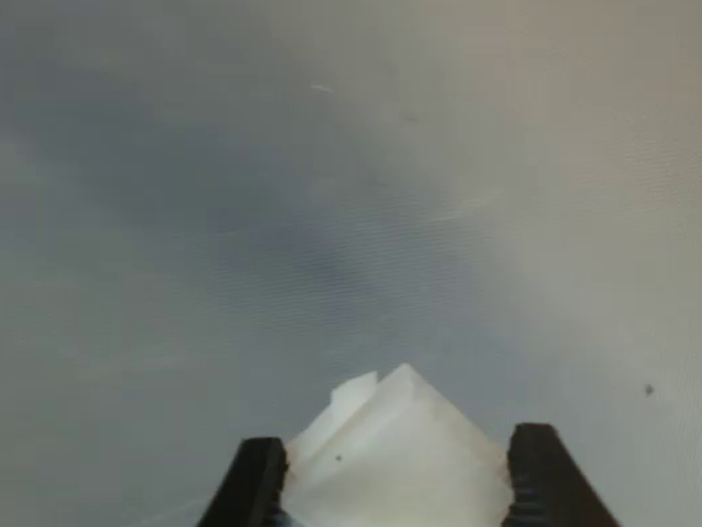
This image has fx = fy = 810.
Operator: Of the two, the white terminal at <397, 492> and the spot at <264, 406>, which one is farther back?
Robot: spot at <264, 406>
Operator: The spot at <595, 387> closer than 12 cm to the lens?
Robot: Nope.
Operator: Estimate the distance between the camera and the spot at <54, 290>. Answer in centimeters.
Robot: 16.7
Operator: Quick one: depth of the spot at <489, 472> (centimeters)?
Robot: 11.6
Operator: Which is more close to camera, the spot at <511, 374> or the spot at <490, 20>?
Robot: spot at <490, 20>
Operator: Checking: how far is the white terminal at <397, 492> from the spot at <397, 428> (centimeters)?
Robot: 0.9
